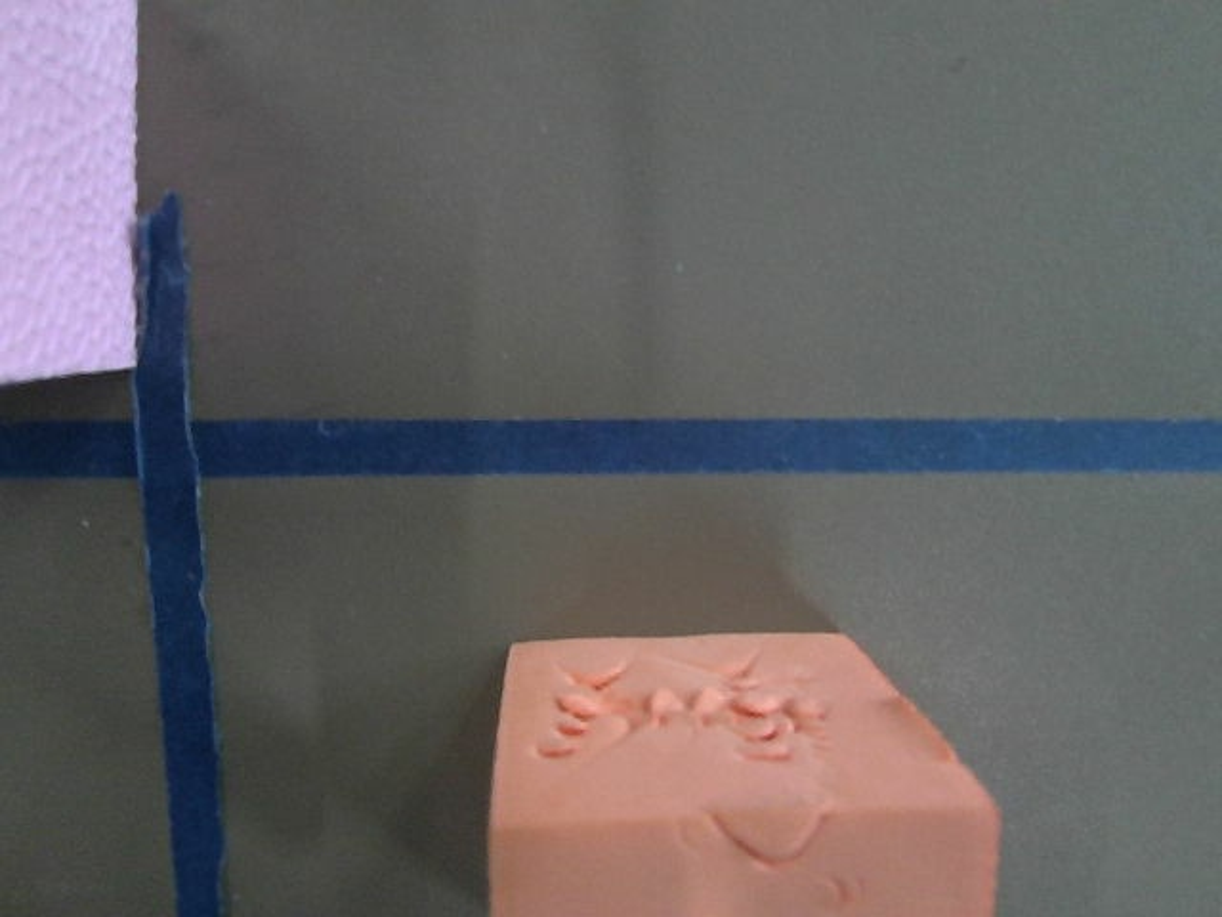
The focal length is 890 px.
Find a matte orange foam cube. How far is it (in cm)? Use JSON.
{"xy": [722, 774], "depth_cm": 11.4}
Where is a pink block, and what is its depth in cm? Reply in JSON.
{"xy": [65, 48], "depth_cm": 11.9}
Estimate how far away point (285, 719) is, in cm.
16.0
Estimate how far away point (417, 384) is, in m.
0.15
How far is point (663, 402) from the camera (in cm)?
15.6
